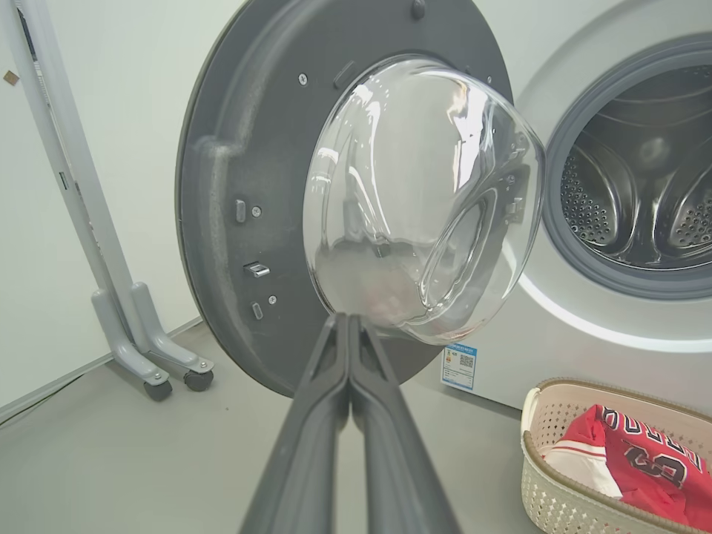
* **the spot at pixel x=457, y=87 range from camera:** 30.2 cm.
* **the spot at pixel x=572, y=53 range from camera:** 44.6 cm.
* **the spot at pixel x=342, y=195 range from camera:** 29.1 cm.
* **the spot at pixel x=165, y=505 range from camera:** 55.7 cm.
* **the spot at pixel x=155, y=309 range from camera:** 93.2 cm.
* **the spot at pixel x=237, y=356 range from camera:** 32.1 cm.
